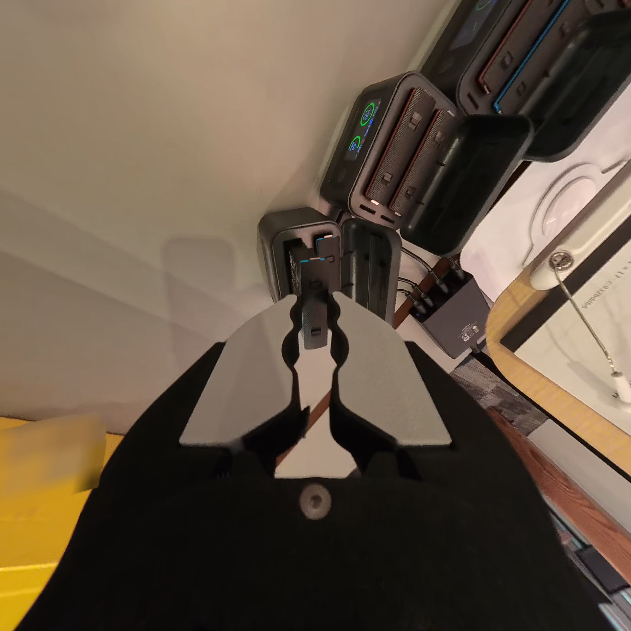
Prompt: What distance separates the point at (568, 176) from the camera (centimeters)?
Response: Approximately 26.0 centimetres.

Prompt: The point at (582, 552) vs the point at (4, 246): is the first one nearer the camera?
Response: No.

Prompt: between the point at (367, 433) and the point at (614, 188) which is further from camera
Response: The point at (614, 188).

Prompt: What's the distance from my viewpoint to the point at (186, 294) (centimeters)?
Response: Approximately 20.6 centimetres.

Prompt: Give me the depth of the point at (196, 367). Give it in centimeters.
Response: Approximately 8.4 centimetres.

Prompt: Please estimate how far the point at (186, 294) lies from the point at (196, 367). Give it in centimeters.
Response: Approximately 14.1 centimetres.

